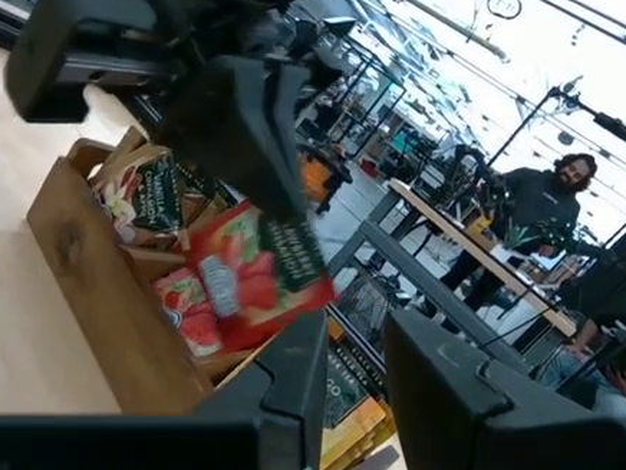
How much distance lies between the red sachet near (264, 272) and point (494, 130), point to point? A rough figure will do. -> Roughly 3.90 m.
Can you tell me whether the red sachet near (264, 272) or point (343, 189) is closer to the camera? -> It looks like the red sachet near (264, 272) is nearer.
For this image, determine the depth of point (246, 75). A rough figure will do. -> Maybe 0.20 m.
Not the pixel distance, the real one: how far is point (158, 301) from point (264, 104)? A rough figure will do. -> About 0.11 m apart.
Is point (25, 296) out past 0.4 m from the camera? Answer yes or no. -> no
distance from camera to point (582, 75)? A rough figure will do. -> 3.39 m or so.
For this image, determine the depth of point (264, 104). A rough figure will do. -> Somewhere near 0.22 m.
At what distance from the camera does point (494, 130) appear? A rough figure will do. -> Roughly 3.73 m from the viewpoint.
